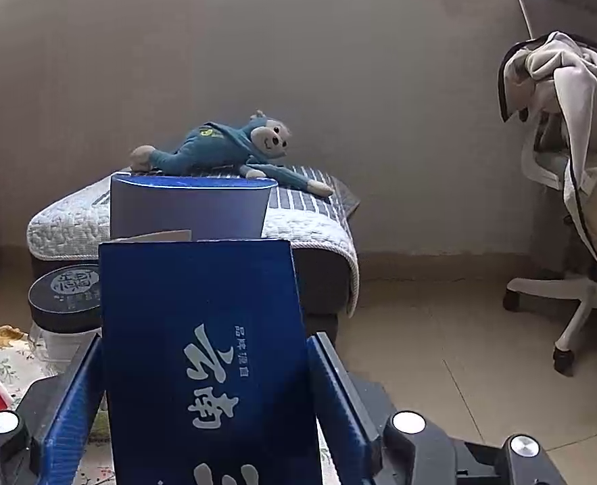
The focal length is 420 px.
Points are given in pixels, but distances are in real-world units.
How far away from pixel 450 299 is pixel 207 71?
3.217ft

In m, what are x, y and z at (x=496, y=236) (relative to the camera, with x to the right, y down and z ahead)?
(0.693, -0.019, 1.333)

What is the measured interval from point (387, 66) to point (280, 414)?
1.183m

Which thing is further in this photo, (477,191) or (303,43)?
(477,191)

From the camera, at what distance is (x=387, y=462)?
7.2 centimetres

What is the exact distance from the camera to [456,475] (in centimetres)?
6.5

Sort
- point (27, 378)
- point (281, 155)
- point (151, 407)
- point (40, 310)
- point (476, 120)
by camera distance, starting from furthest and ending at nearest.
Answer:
point (476, 120) > point (281, 155) > point (27, 378) > point (40, 310) > point (151, 407)

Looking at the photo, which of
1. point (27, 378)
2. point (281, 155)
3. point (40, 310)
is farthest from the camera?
point (281, 155)

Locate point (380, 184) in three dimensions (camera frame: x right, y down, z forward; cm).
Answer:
(25.2, -17.2, 123.9)

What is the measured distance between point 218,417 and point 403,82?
120.4 cm

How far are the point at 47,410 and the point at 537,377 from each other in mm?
1082

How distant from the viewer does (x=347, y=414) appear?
8.5 cm

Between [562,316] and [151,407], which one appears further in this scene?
[562,316]

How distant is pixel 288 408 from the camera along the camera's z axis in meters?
0.103

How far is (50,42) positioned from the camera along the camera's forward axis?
0.982m

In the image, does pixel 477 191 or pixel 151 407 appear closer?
pixel 151 407

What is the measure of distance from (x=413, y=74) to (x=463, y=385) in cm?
84.4

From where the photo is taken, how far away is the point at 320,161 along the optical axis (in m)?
1.200

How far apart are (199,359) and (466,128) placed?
1288 mm

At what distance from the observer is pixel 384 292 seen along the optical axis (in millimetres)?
1264

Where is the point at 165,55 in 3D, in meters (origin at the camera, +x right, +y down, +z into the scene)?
(-0.354, -0.529, 1.048)

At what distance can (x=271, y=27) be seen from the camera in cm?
105.0

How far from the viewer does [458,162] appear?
4.047ft
